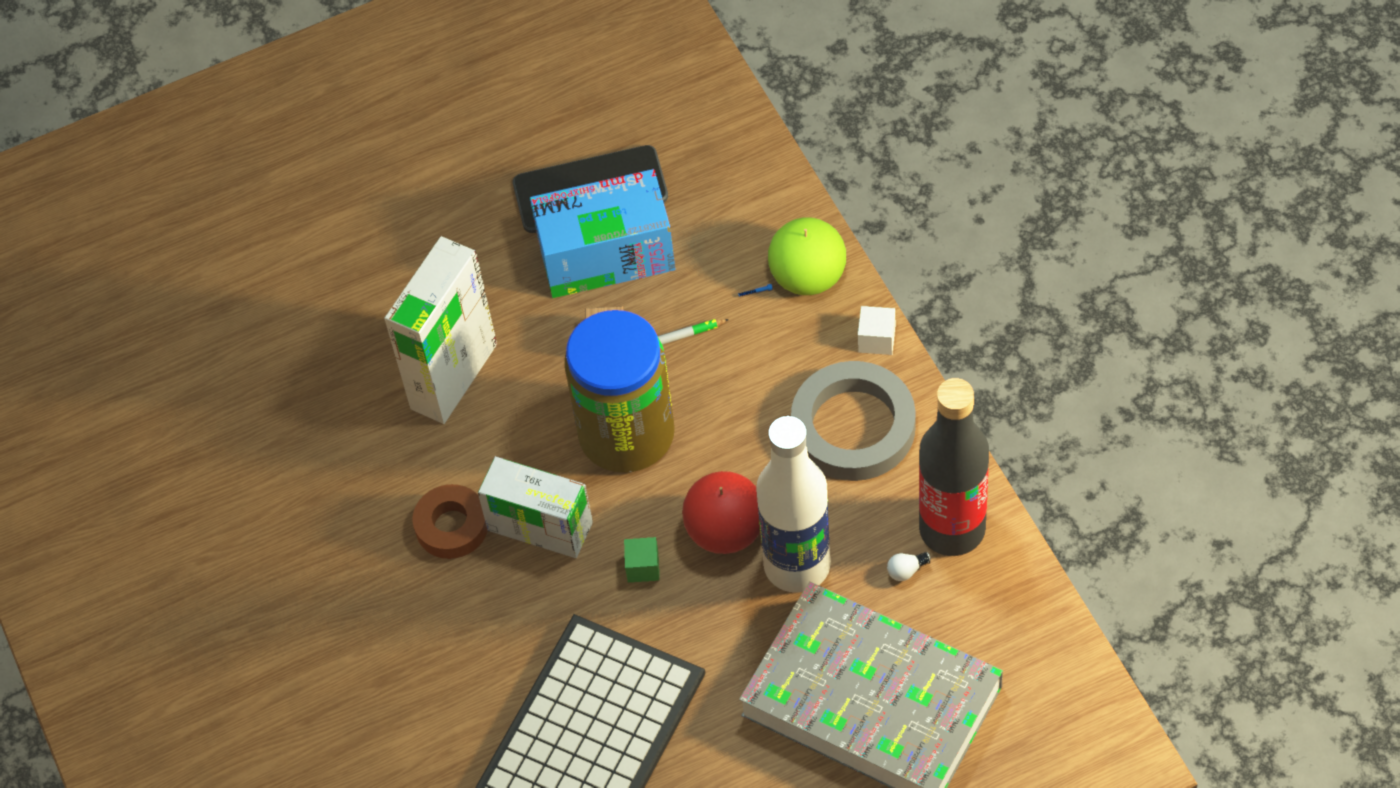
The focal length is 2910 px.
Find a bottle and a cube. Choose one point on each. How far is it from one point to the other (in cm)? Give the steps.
Bottle: at (953, 474), depth ≈ 247.7 cm
Cube: at (876, 330), depth ≈ 269.0 cm
Offset across the image ≈ 13.8 cm
Depth offset = 269.0 - 247.7 = 21.3 cm
Total distance = sqrt(offset across the image^2 + depth offset^2) = sqrt(13.8^2 + 21.3^2) = 25.4 cm
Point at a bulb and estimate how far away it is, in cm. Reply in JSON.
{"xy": [906, 565], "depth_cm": 257.2}
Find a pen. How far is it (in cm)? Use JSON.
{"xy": [691, 330], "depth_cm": 273.0}
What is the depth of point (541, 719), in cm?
252.3
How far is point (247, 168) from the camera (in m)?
2.871
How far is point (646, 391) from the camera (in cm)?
255.7
